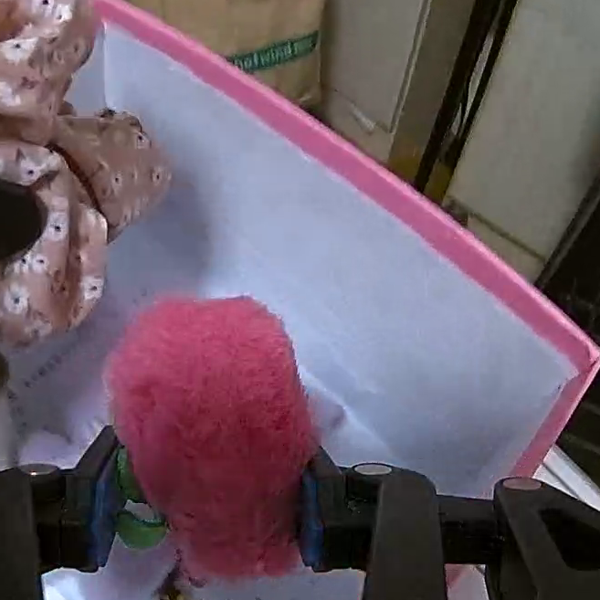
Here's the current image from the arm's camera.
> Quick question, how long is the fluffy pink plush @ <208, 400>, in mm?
53 mm or so.
